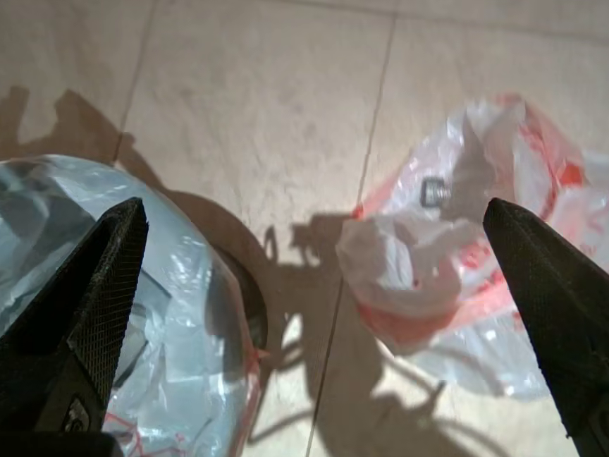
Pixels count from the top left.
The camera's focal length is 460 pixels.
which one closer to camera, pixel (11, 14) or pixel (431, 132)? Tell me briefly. Looks like pixel (431, 132).
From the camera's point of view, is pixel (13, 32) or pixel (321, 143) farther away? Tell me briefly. It's pixel (13, 32).
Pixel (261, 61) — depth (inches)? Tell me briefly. It's about 20.8 inches away.
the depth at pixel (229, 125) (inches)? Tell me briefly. Depth: 20.5 inches.
